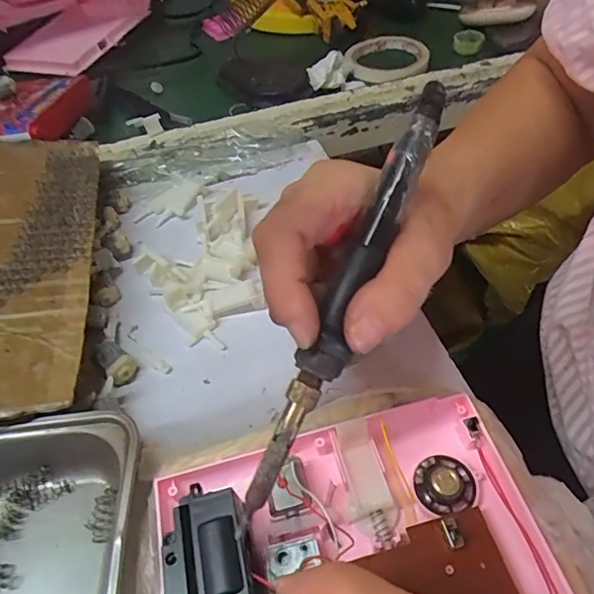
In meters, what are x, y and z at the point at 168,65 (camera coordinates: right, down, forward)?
(-0.153, -0.276, 0.590)

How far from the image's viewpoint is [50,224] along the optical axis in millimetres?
356

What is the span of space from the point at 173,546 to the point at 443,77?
500 mm

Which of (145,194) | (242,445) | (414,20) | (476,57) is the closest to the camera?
(242,445)

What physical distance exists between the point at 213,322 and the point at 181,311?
28mm

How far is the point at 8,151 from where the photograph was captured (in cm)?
41.2

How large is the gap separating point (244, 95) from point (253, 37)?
4.78 inches

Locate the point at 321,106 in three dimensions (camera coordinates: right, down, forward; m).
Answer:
(0.025, -0.194, 0.505)

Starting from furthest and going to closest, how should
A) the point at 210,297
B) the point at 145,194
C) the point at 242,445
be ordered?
the point at 145,194
the point at 210,297
the point at 242,445

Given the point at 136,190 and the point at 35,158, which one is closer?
the point at 35,158

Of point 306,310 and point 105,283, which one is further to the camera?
point 105,283

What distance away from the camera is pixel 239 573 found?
187mm

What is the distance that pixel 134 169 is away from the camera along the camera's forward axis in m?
0.46

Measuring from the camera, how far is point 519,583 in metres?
0.21

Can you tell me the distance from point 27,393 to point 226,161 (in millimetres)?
274

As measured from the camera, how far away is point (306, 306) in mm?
177

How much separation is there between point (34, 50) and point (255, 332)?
0.53m

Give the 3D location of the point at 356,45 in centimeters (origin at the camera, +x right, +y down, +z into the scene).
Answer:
(7.0, -29.8, 58.7)

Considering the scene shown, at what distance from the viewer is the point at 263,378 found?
31.8 cm

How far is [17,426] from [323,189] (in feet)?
0.68

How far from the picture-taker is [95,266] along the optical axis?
358 millimetres

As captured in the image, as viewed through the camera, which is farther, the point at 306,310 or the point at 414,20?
the point at 414,20

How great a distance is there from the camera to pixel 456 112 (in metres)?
0.53
